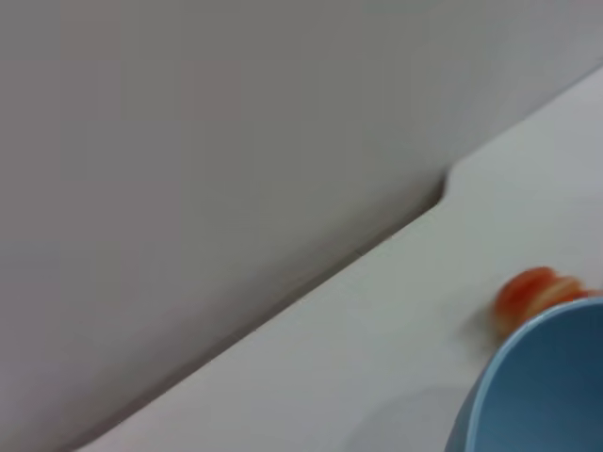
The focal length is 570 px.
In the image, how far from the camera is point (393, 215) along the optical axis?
45.6cm

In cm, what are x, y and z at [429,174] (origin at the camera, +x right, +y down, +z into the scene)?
(10.8, -4.4, 46.4)

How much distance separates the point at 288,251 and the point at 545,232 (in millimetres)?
189

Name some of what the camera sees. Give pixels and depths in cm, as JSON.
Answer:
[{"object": "notch", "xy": [440, 188], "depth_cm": 48.9}]

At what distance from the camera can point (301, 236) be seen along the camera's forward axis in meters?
0.384

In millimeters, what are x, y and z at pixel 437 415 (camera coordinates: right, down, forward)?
(76, 101, 310)

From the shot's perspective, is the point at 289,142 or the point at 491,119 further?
the point at 491,119

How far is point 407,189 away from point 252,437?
0.233m

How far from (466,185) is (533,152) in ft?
0.266

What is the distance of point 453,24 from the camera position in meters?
0.381

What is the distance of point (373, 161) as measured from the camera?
15.73 inches

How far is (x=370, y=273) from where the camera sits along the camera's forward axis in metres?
0.390

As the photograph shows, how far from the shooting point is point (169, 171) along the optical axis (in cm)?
27.8

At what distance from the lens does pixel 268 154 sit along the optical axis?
32.0cm

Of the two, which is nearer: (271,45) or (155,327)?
(271,45)

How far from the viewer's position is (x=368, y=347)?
1.128 ft

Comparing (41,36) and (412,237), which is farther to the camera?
(412,237)
